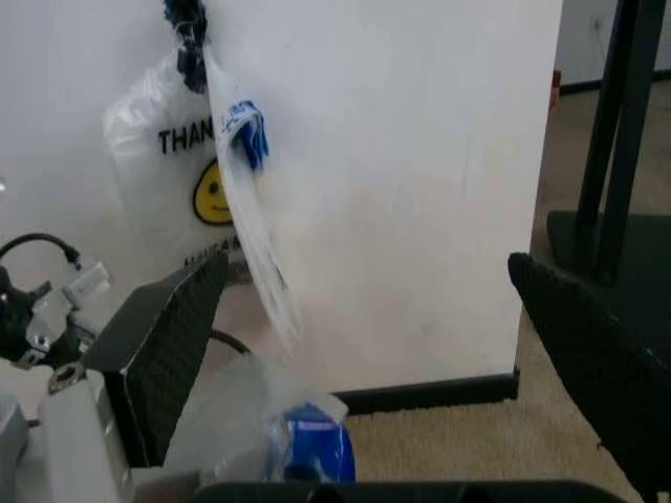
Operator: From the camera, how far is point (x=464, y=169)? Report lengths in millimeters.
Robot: 550 millimeters.
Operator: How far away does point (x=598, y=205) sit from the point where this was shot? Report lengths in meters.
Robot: 1.003 meters.
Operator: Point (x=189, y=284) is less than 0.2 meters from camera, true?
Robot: Yes.
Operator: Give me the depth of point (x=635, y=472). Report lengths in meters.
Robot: 0.079 meters.
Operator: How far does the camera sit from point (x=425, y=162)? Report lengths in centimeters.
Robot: 54.7 centimeters.
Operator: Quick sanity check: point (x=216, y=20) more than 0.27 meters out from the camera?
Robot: Yes.
